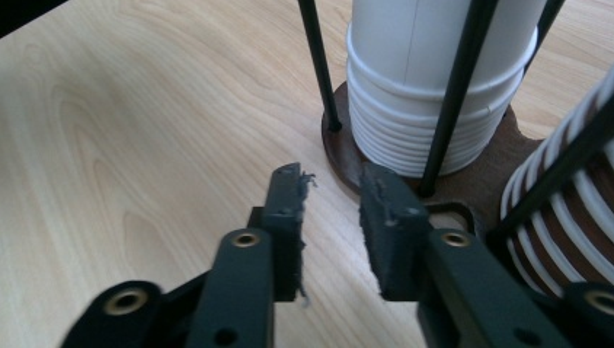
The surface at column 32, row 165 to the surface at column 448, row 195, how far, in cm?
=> Around 29.2 cm, point to point.
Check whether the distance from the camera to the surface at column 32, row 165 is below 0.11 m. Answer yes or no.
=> No
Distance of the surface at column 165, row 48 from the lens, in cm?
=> Close to 28.4 cm.
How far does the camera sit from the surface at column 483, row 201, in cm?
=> It's 15.3 cm away.
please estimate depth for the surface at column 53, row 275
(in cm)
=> 18.8 cm from the camera.
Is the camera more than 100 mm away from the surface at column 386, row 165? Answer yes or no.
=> Yes
